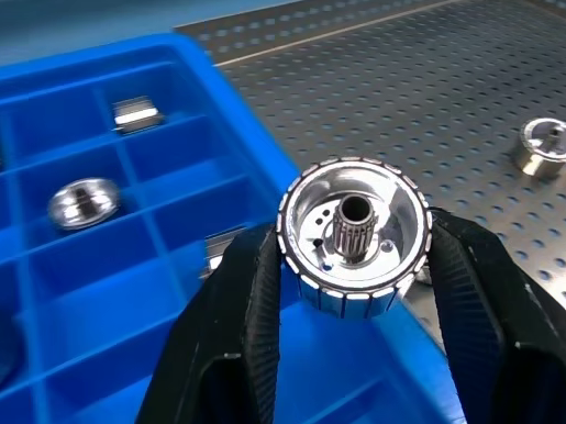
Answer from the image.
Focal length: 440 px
Figure out whether the metal roller at <355, 219> or the blue tray at <93, 296> is nearer the camera. the metal roller
Would a 3in slot accommodate the metal roller at <355, 219> widthwise? Write 1 for yes and 0 for no. 1
What's the 3D distance the blue tray at <93, 296> to the metal roller at <355, 219>? 6.2in
